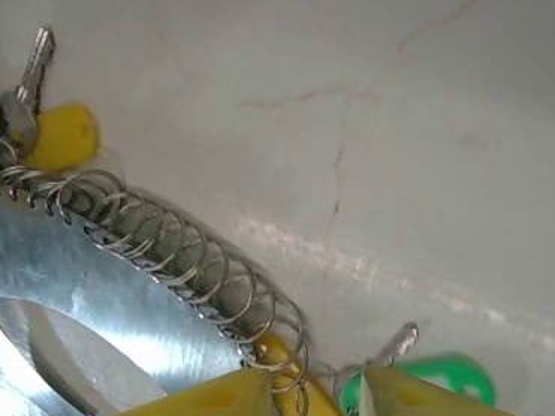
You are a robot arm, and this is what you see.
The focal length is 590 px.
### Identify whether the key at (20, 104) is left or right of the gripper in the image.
left

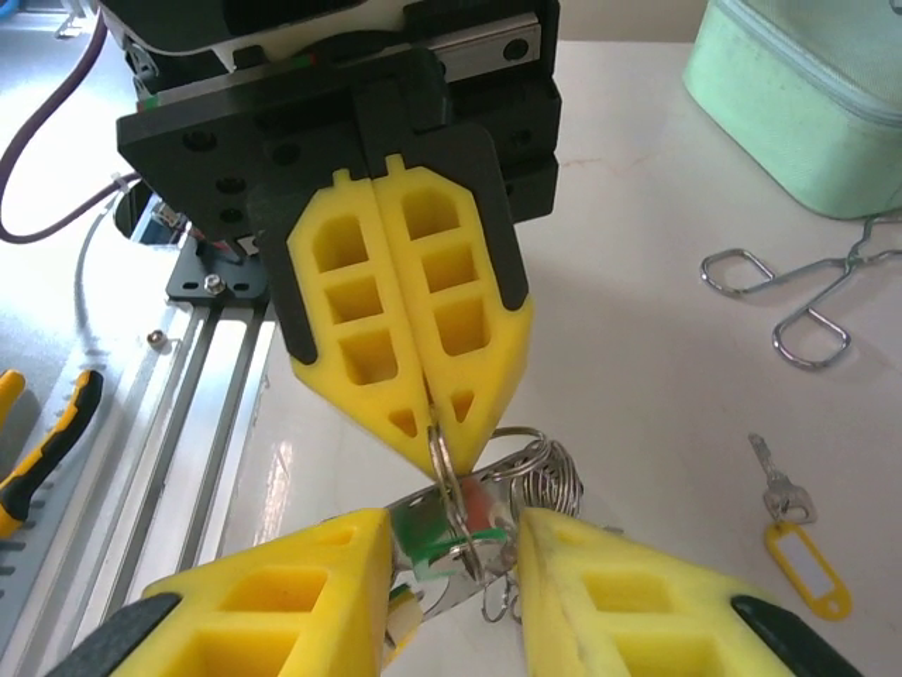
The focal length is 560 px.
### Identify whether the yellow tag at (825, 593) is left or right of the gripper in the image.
right

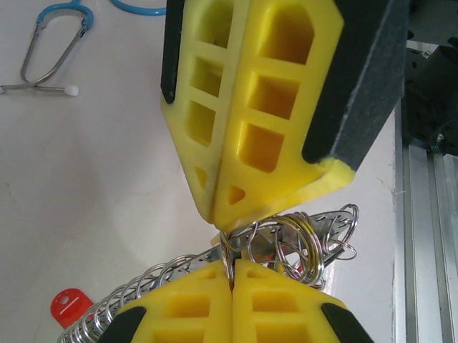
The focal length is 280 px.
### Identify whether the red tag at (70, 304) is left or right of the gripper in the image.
left

